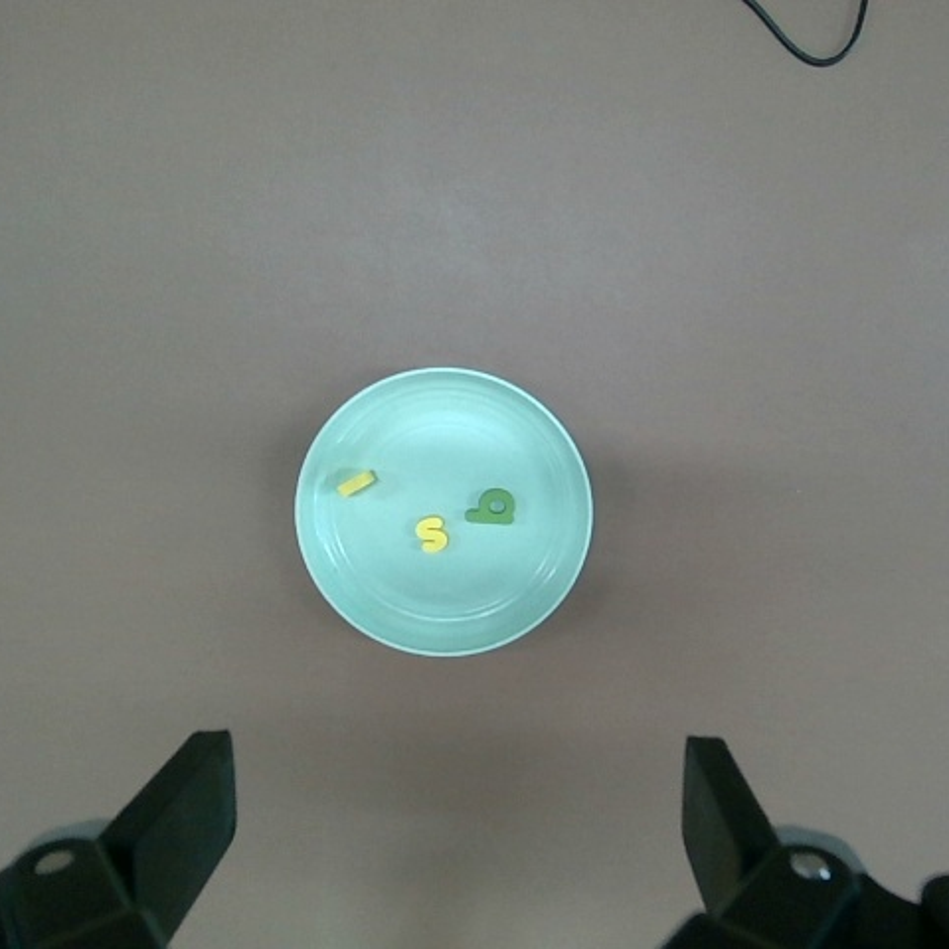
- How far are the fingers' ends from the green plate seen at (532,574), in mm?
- roughly 379 mm
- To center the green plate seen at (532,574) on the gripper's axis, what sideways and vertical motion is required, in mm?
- right 25 mm and down 52 mm
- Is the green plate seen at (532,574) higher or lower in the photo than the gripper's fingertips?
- higher
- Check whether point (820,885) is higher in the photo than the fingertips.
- no
